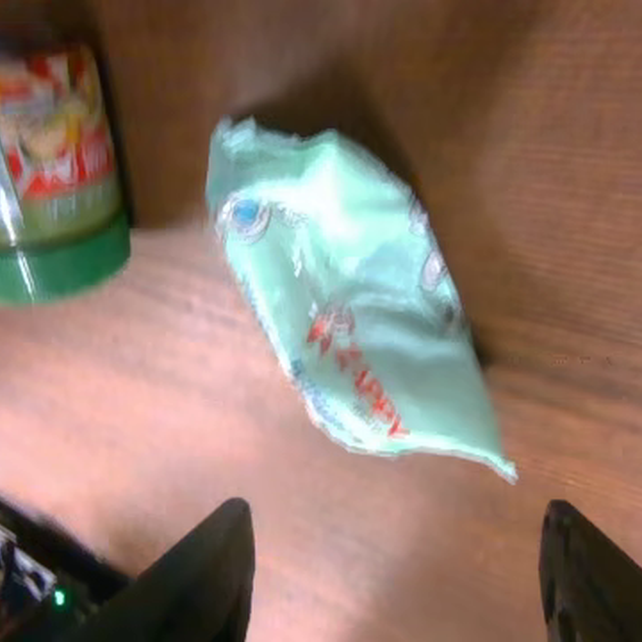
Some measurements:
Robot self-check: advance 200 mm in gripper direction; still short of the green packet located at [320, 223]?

No.

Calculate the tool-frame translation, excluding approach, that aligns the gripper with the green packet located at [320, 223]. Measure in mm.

Left by 19 mm and up by 29 mm.

